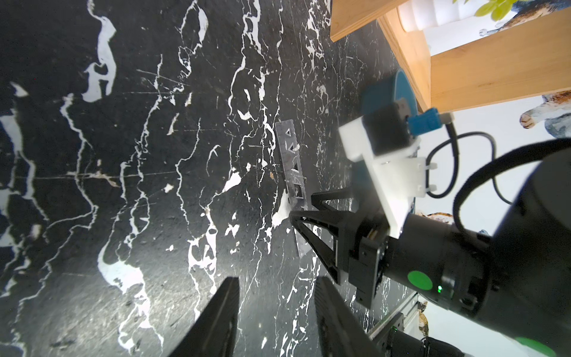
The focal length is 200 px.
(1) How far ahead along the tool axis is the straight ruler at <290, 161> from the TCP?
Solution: 16.0cm
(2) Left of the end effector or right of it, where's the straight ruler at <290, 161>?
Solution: right
